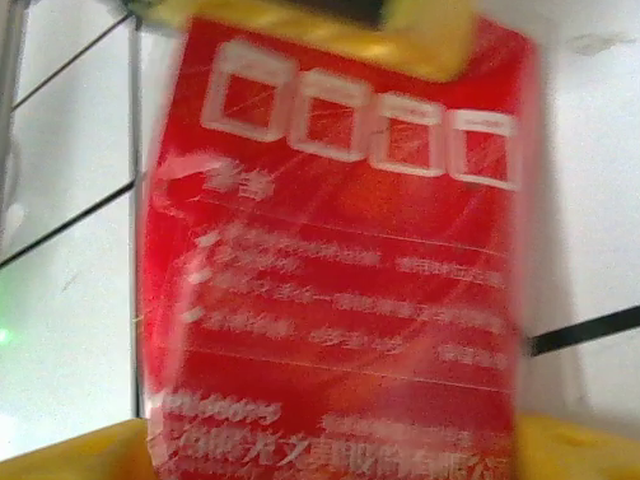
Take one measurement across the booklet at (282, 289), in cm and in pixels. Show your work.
Actual size ≈ 6.7 cm
Opposite edges: (139, 288), (512, 293)
Apparent size = √((512 - 139)² + (293 - 288)²) = 373 px
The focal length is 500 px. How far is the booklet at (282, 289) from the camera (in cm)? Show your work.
Depth = focal length · actual size / apparent size = 500 · 6.7 / 373 = 9.0 cm
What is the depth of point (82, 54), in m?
0.25
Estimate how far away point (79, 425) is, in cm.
17.0
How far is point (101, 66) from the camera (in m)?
0.24
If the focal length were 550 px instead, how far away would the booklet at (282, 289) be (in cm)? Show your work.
Depth = focal length · actual size / apparent size = 550 · 6.7 / 373 = 9.9 cm
